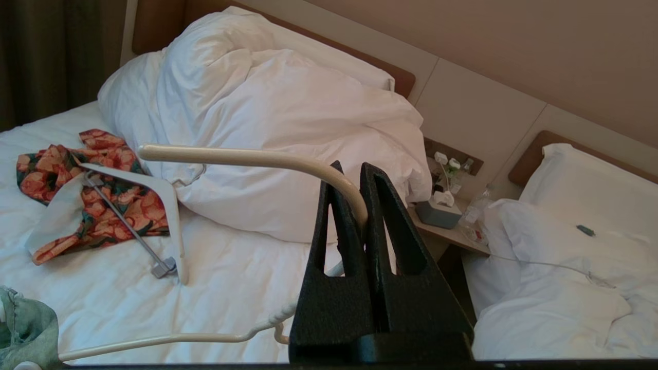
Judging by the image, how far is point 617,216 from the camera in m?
1.503

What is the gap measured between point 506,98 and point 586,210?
2.079ft

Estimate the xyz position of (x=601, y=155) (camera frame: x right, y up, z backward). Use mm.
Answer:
(1304, 144, -1578)

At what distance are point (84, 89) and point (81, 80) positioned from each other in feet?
0.168

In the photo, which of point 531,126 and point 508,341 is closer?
point 508,341

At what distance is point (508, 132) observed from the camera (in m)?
1.600

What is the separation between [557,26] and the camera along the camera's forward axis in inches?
55.16

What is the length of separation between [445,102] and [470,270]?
0.791 metres

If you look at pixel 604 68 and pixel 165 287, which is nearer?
pixel 165 287

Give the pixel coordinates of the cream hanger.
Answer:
(246, 157)

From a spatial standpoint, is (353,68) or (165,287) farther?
(353,68)

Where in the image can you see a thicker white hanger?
(172, 205)

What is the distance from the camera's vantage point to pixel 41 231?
67.8cm

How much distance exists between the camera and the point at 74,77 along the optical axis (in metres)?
1.731

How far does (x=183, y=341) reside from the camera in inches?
24.15

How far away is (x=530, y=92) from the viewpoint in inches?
59.70

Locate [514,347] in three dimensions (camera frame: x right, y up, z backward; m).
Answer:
(0.510, -0.447, -0.907)

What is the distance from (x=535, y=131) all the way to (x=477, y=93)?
343 mm

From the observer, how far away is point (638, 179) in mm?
1487
